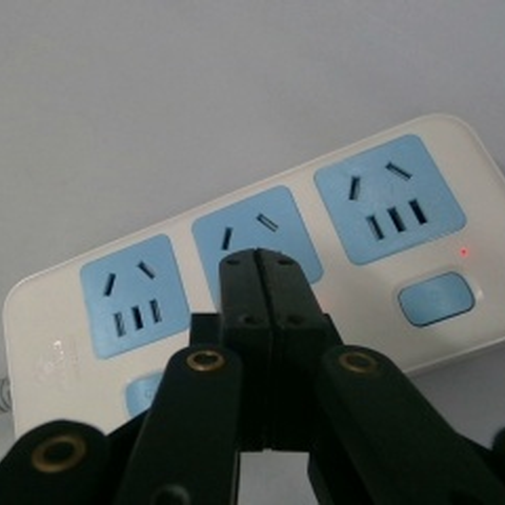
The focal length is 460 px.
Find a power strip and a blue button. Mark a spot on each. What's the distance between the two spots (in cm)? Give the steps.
Power strip: at (398, 217), depth ≈ 13.0 cm
Blue button: at (438, 297), depth ≈ 12.1 cm
Difference across the image ≈ 2.3 cm
Depth difference = 13.0 - 12.1 = 0.9 cm
Distance = √(difference across the image² + depth difference²) = √(2.3² + 0.9²) = 2.5 cm
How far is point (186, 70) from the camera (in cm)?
21.0
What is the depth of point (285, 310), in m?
0.079
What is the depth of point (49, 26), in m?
0.250
